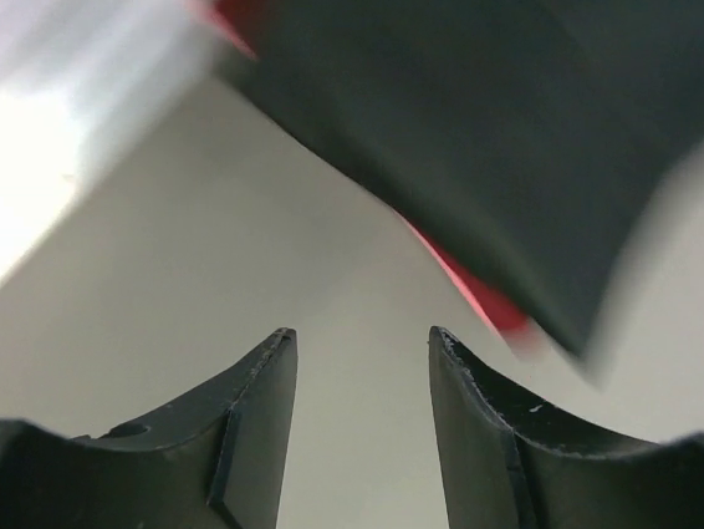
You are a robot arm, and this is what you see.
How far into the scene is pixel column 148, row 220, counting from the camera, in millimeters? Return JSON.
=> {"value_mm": 237}
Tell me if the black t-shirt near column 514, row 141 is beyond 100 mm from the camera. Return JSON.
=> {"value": true}
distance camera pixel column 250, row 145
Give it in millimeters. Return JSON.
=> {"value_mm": 248}
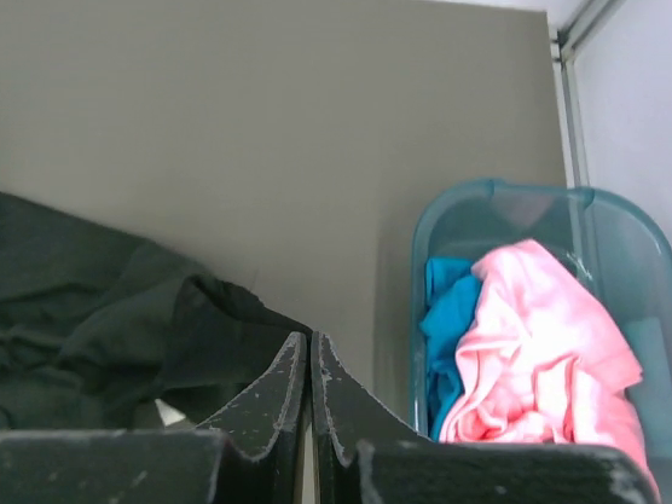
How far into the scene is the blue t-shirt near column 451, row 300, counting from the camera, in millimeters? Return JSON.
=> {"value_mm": 391}
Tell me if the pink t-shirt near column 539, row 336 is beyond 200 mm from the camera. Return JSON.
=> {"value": true}
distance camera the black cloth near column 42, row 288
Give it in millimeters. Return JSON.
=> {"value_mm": 454}
